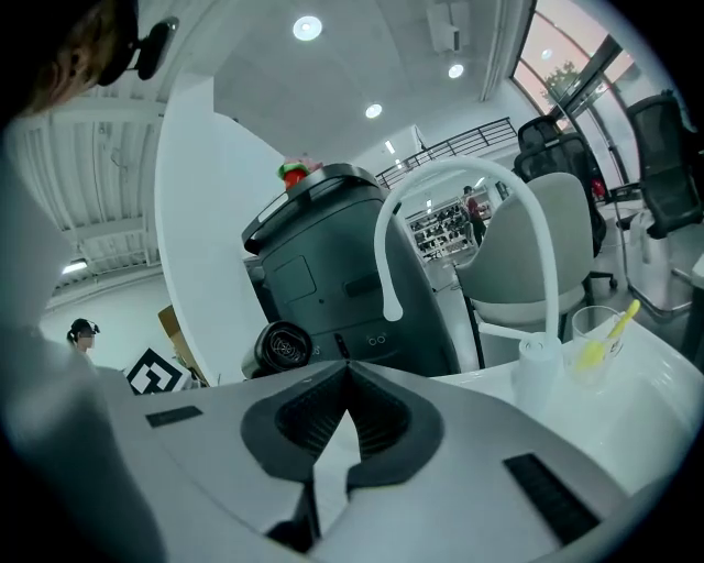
Is the distance from the camera to the hair dryer located at [283, 346] smaller than the distance from the camera to the dark grey appliance located at [331, 269]? True or false?
true
Does the spot at pixel [396, 339] lie beyond 35 cm of the camera? True or false?
true
What's the depth of the spot at pixel [404, 141] in this frame?
~501.7 cm
Tell me how far it is between the hair dryer located at [283, 346] and the spot at pixel [479, 260].
~47.9 cm
how far between the spot at pixel [404, 141] and the dark grey appliance located at [331, 269]
~710.0 cm
